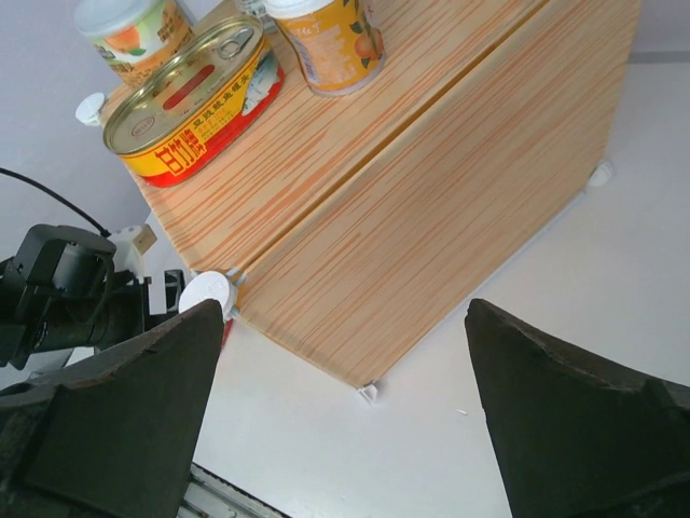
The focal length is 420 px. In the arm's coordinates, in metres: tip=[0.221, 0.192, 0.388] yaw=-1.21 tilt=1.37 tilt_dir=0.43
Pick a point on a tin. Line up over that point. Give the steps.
Tin: at (211, 91)
Spot straight below the gripper: (462, 414)
Gap right in the image ~ -0.111 m
Gap up in the image ~ 0.185 m
Image right, in the arm's axes = (cos(yaw), sin(yaw)) = (cos(-1.21), sin(-1.21)) = (0.353, -0.936)
Image up, in the arm's axes = (-sin(yaw), cos(yaw)) = (0.936, 0.353)
Move = gap right * image right + gap up * image up = -0.111 * (0.353, -0.936) + 0.185 * (0.936, 0.353) = (0.134, 0.169) m
Goal = tip + move = (0.221, 0.192) + (0.134, 0.169) = (0.355, 0.361) m
Length of the move = sqrt(0.134**2 + 0.169**2) = 0.216 m
Lined up before moving (within 0.02 m)? 0.216 >= 0.02, so no
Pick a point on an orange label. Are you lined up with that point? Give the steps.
Orange label: at (336, 42)
Spot straight below the gripper: (462, 414)
Gap right in the image ~ -0.019 m
Gap up in the image ~ 0.196 m
Image right, in the arm's axes = (cos(yaw), sin(yaw)) = (cos(-1.21), sin(-1.21)) = (0.353, -0.936)
Image up, in the arm's axes = (-sin(yaw), cos(yaw)) = (0.936, 0.353)
Move = gap right * image right + gap up * image up = -0.019 * (0.353, -0.936) + 0.196 * (0.936, 0.353) = (0.177, 0.087) m
Goal = tip + move = (0.221, 0.192) + (0.177, 0.087) = (0.398, 0.279) m
Length of the move = sqrt(0.177**2 + 0.087**2) = 0.197 m
Lined up (within 0.02 m)? 0.197 >= 0.02, so no
